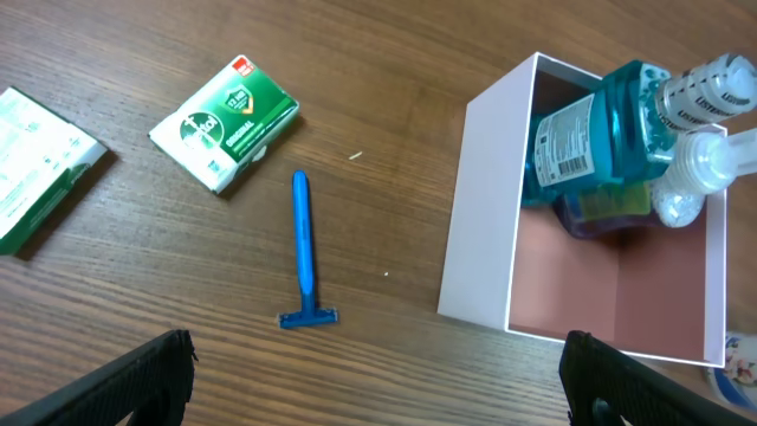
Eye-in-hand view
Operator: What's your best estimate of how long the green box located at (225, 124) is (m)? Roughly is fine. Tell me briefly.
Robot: Probably 0.09 meters.
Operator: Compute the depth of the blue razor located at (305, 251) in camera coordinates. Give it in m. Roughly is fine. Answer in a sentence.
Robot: The camera is 0.28 meters from the blue razor located at (305, 251).
